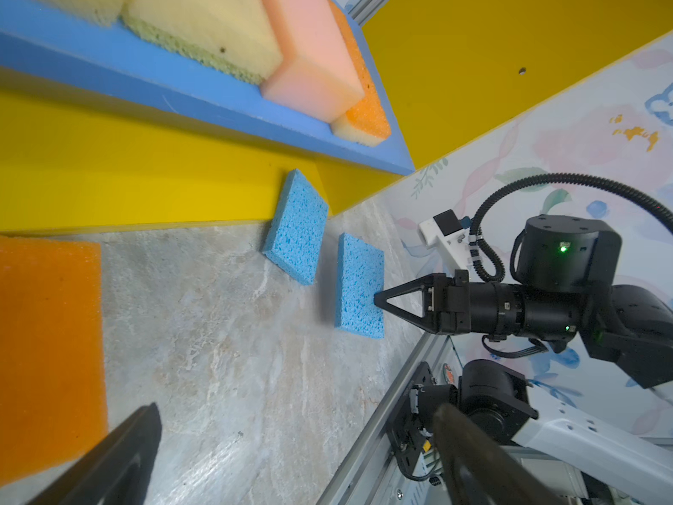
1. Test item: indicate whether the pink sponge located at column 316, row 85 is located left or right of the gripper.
right
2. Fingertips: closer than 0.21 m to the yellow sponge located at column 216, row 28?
yes
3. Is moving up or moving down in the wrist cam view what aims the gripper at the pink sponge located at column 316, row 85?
up
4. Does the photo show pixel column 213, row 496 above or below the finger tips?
below
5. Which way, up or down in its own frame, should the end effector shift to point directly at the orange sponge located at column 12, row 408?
down
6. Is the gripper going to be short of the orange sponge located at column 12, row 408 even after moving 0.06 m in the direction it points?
no
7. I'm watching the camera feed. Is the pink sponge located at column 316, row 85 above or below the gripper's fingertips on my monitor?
above
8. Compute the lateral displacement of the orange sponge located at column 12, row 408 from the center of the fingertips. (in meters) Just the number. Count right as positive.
-0.138
